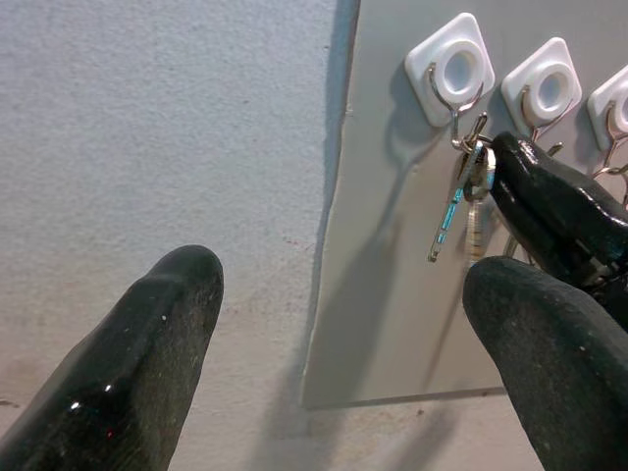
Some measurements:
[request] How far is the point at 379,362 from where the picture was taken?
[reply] approximately 258 millimetres
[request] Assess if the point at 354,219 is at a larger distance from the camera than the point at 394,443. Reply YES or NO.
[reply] NO
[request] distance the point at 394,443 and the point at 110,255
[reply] approximately 233 millimetres
